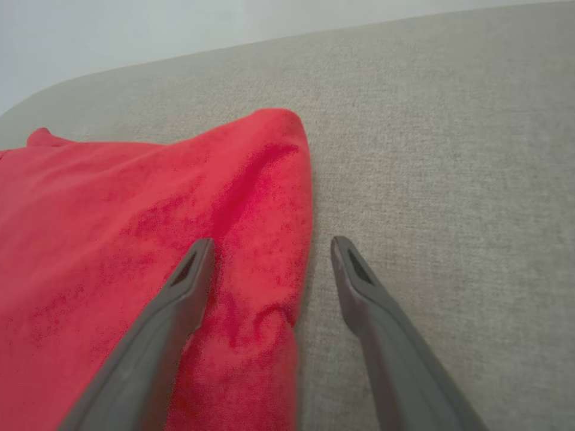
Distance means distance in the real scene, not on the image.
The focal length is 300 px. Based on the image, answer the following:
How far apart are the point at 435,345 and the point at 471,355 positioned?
0.01 meters

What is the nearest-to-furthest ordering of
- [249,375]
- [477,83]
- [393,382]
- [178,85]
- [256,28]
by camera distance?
[393,382], [249,375], [477,83], [178,85], [256,28]

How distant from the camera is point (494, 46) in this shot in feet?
0.63

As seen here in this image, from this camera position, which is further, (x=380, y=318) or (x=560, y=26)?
(x=560, y=26)

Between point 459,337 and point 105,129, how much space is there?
0.951ft

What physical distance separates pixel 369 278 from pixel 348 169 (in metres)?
0.07

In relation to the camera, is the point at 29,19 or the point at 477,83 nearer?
the point at 477,83

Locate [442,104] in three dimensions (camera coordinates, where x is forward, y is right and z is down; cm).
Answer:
(16.2, 8.2, -5.9)

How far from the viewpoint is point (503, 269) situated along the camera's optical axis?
0.10 metres

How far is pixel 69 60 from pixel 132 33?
0.629ft

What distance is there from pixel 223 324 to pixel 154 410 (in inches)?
1.48

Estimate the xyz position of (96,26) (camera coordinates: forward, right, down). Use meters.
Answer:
(0.555, -0.356, -0.353)

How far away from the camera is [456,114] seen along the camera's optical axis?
15.3 centimetres

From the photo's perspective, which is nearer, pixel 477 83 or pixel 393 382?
pixel 393 382

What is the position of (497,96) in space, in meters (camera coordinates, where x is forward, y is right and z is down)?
(0.155, 0.108, -0.061)

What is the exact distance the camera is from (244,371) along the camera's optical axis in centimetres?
8.4

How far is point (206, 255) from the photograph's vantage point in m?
0.10

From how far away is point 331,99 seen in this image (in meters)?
0.19

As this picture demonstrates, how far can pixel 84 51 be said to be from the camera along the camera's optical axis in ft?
1.96

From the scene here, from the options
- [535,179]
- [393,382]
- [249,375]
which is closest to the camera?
[393,382]

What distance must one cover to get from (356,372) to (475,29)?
0.814 ft

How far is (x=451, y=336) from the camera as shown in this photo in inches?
3.55

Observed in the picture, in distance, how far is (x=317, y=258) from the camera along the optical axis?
0.12 meters
